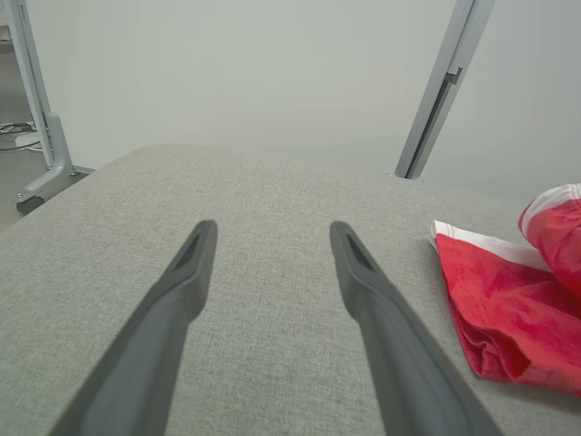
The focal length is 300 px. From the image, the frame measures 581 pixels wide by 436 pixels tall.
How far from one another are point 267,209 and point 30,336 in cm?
21.9

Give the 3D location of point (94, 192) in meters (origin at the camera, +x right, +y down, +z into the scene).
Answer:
(-0.225, -0.029, 0.331)

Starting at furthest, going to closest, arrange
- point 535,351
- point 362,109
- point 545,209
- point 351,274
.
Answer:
point 362,109, point 545,209, point 535,351, point 351,274

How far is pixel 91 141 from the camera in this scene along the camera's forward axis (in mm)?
907

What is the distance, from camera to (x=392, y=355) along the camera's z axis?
6.4 centimetres

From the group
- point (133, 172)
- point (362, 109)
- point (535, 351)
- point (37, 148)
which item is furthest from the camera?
point (37, 148)

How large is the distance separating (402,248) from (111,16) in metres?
0.848

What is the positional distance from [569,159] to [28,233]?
1.011 meters

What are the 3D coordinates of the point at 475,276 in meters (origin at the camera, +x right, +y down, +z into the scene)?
(0.147, 0.047, 0.241)

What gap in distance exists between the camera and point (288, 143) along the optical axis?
0.793m

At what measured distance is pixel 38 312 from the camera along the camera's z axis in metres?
0.195

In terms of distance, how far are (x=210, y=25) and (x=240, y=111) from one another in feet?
0.664

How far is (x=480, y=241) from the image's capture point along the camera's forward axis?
0.883 ft

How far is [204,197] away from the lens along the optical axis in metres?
0.336

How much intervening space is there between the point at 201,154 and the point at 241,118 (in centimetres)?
35.9

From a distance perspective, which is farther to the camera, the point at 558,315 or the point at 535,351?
the point at 558,315

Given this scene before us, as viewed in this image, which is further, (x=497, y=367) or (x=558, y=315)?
(x=558, y=315)

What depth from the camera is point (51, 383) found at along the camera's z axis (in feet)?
0.530

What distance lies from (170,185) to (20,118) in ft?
5.718

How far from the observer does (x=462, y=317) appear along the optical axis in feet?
0.703

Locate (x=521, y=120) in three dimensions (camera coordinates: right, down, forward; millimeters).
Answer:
(521, -220, 669)

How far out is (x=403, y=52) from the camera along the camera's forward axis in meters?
0.632

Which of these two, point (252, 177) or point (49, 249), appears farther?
point (252, 177)
